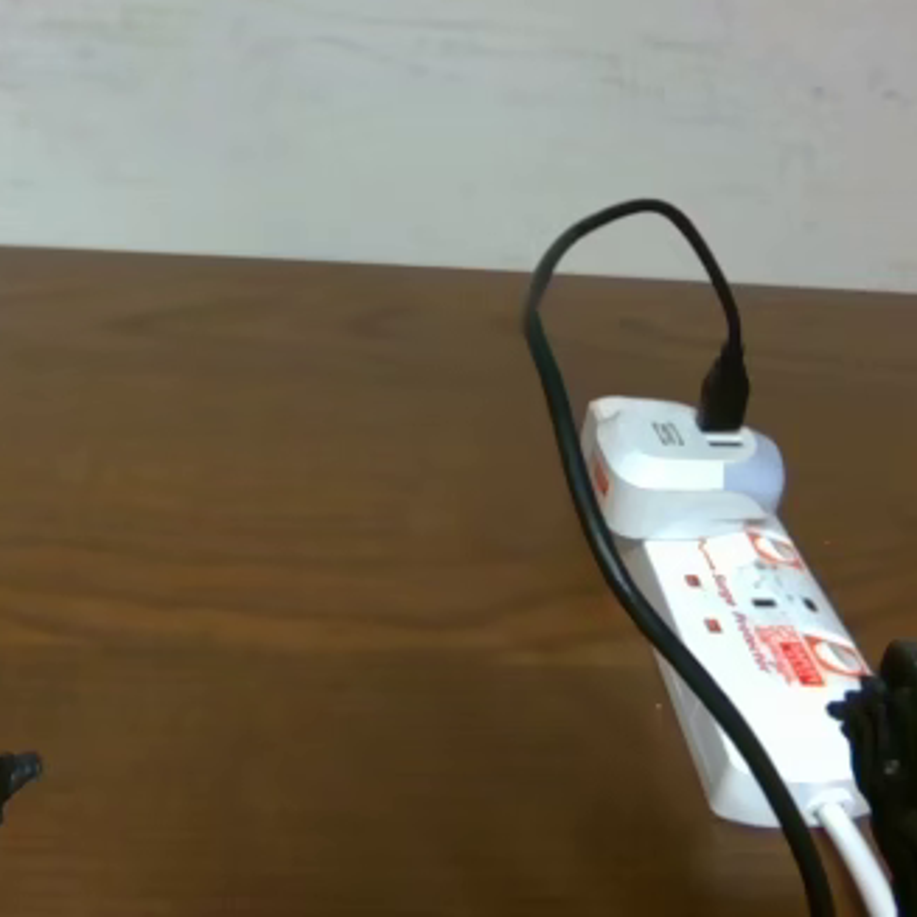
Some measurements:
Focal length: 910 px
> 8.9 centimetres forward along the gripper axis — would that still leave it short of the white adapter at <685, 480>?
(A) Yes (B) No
(A)
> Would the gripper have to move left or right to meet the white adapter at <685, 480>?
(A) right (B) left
(A)
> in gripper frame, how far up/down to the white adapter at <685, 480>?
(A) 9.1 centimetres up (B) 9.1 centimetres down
(B)
